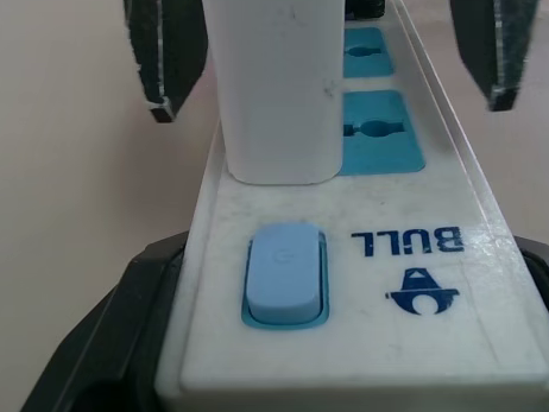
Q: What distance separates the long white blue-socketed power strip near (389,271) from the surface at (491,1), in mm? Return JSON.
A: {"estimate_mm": 49}
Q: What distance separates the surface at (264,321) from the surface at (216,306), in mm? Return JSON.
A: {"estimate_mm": 8}
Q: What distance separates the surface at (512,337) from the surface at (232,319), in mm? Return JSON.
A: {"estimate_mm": 38}
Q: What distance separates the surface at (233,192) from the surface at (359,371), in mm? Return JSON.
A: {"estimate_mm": 42}
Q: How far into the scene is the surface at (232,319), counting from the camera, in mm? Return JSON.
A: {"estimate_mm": 67}
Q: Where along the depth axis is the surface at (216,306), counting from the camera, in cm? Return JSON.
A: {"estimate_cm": 6.9}
